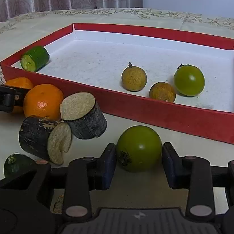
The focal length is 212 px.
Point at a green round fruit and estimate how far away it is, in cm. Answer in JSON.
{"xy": [139, 147], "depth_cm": 12.7}
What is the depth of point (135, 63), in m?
0.305
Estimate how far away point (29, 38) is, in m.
0.447
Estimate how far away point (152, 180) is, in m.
0.150
